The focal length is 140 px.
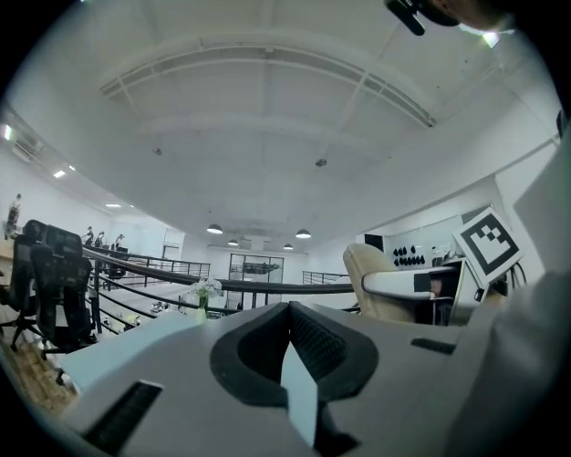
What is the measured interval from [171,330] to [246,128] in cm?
295.1

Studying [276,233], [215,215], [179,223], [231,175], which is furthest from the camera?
[276,233]

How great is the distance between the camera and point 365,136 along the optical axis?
2120mm

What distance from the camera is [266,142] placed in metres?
2.525

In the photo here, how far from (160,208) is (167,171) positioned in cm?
102.5

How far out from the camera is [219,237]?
21.394 ft

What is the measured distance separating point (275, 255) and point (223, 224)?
10.883 ft

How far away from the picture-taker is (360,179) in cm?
312.2

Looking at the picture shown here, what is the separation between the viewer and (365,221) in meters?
3.091

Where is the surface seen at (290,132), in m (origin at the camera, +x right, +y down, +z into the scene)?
(0.093, -1.782, 2.269)

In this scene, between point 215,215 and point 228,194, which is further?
point 215,215

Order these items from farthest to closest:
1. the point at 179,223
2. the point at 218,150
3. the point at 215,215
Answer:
the point at 215,215
the point at 179,223
the point at 218,150

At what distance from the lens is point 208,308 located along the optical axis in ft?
2.865

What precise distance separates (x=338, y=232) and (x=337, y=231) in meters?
0.120

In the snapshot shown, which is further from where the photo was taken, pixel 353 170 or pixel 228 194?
pixel 228 194

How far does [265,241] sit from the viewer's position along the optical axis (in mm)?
6553

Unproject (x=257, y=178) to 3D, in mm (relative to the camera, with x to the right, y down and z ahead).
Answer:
(-723, -1310, 3440)

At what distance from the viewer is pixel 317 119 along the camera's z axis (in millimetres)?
1991

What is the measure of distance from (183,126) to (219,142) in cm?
80.2

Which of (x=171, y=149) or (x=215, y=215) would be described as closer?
(x=171, y=149)

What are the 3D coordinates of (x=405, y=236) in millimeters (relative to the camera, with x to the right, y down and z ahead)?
(3676, 237, 3442)

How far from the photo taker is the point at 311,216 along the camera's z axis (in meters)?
4.867

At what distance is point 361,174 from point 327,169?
867 mm
